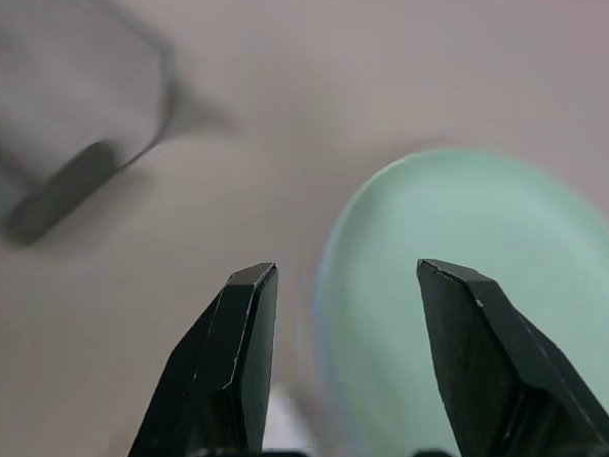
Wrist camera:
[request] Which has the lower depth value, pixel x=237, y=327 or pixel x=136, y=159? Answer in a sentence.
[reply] Checking pixel x=237, y=327 against pixel x=136, y=159, the one with less depth is pixel x=237, y=327.
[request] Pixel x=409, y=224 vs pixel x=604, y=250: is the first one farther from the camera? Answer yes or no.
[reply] No
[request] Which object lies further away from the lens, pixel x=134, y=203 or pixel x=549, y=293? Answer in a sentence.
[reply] Of pixel x=134, y=203 and pixel x=549, y=293, the camera is farther from pixel x=549, y=293.
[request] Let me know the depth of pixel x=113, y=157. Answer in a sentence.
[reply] The estimated depth of pixel x=113, y=157 from the camera is 19.5 centimeters.
